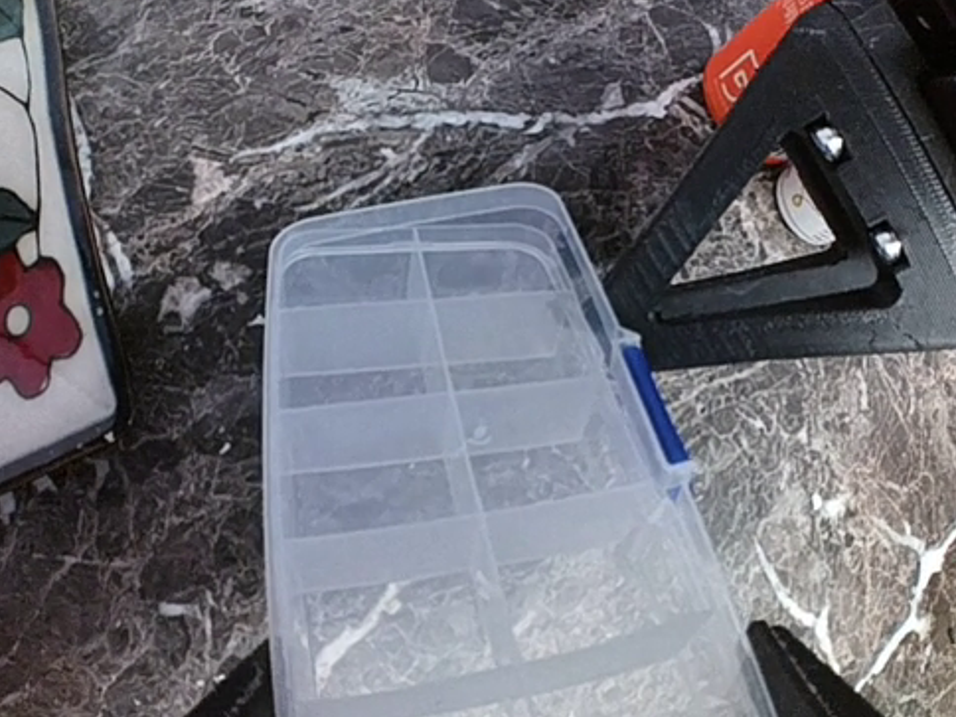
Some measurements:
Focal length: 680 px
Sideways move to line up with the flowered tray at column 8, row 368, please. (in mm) left by 131 mm
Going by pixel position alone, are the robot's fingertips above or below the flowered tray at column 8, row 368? below
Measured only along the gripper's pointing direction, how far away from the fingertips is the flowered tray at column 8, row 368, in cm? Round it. 6 cm
